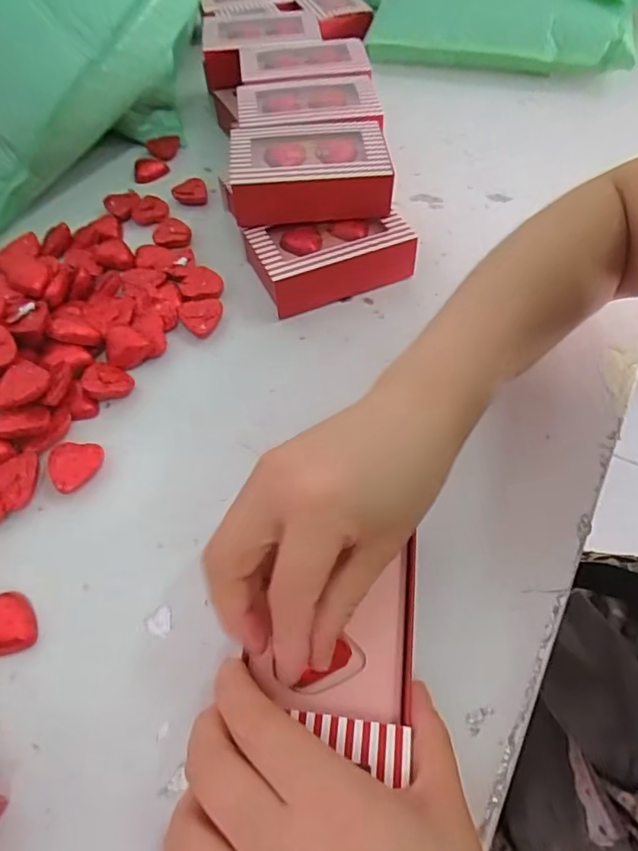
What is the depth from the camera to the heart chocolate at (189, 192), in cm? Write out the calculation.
Opposite edges: (171, 192), (207, 192)
Real size across the line of sight ≈ 3.3 cm
Apparent size = 207 − 171 = 36 px
Focal length ≈ 530 px
Depth = focal length × real size / apparent size = 530 × 3.3 / 36 = 48.6 cm
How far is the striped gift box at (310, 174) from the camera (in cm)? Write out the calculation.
Opposite edges: (227, 179), (394, 170)
Real size across the line of sight ≈ 12.8 cm
Apparent size = √((394 − 227)² + (179 − 170)²) = 167 px
Depth = focal length × real size / apparent size = 530 × 12.8 / 167 = 40.6 cm
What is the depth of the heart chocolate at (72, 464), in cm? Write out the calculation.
Opposite edges: (47, 461), (103, 461)
Real size across the line of sight ≈ 3.4 cm
Apparent size = 103 − 47 = 56 px
Depth = focal length × real size / apparent size = 530 × 3.4 / 56 = 32.2 cm
